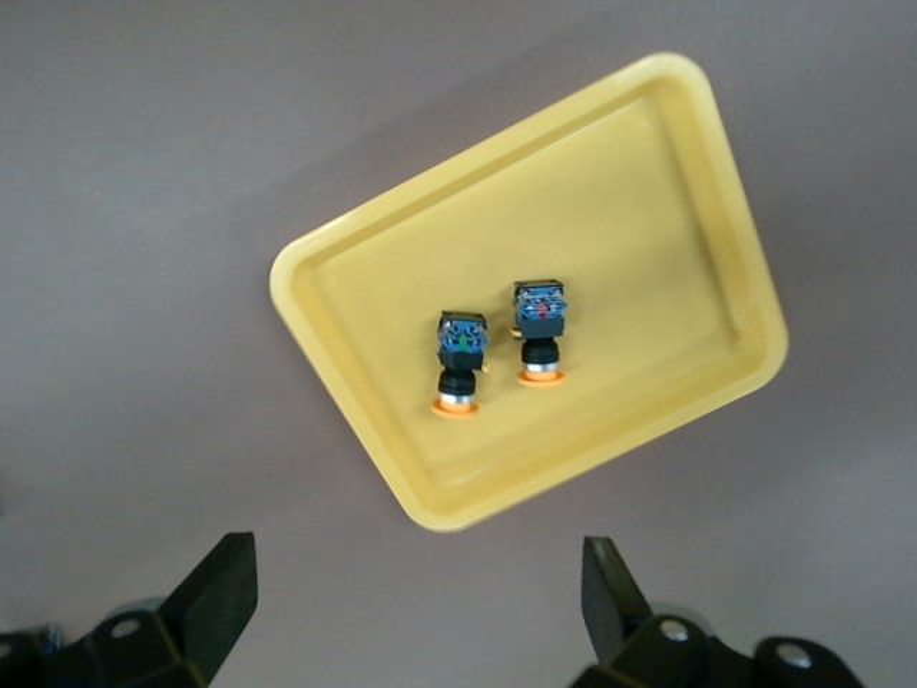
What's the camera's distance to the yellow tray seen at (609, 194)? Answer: Close to 41.2 centimetres.
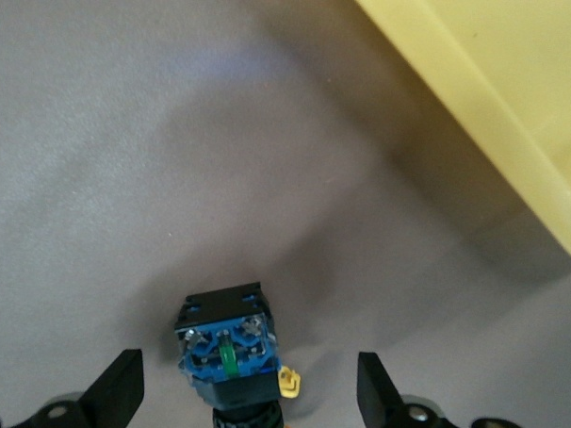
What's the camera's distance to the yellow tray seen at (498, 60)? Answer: Close to 13.7 centimetres.
